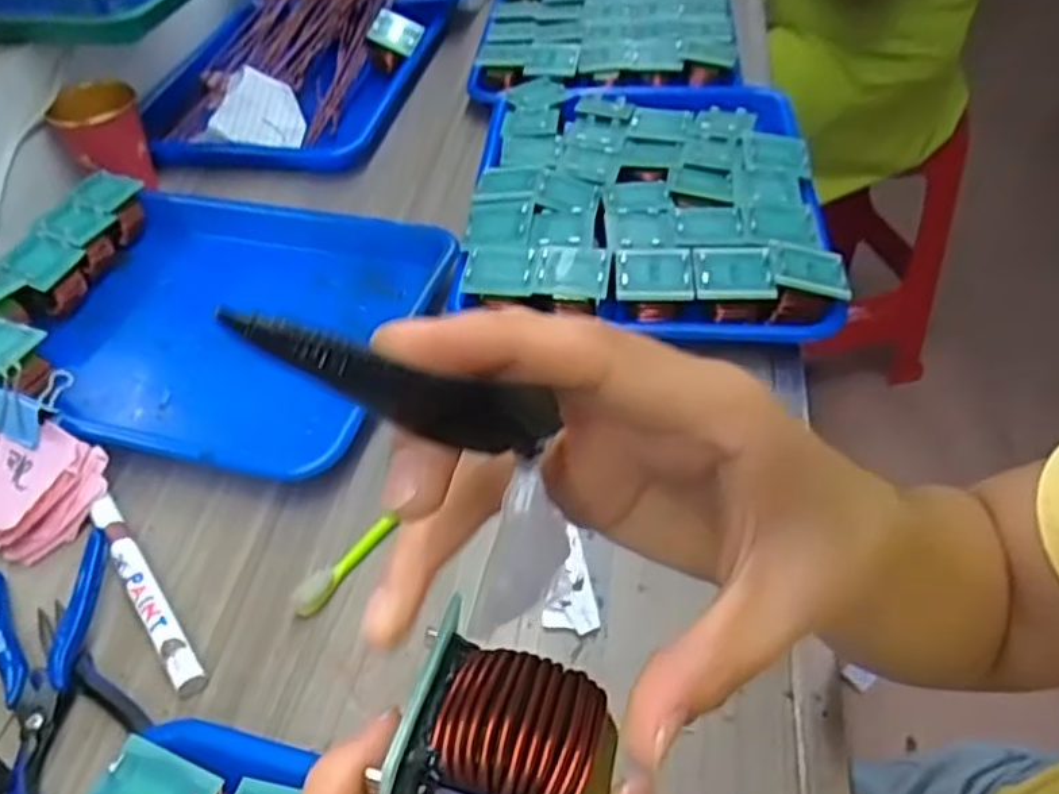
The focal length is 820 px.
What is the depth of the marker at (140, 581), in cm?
42.6
